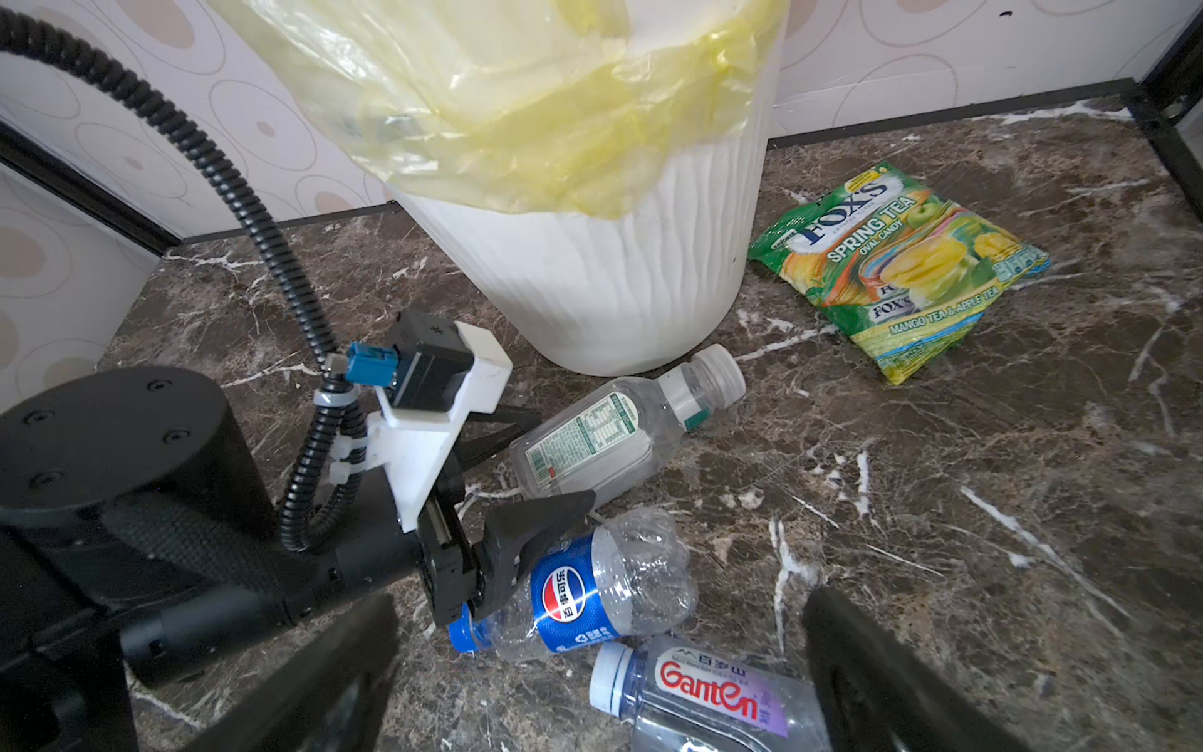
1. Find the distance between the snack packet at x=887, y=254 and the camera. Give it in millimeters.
Approx. 304 mm
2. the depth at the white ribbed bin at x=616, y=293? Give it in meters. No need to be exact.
Approx. 0.24 m
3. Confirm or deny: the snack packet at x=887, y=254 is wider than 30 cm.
No
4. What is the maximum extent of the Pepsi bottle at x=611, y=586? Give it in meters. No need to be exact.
Approx. 0.14 m
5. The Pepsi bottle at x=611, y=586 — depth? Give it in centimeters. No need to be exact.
Approx. 23 cm
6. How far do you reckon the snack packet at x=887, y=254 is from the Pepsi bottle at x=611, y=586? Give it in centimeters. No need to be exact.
Approx. 29 cm
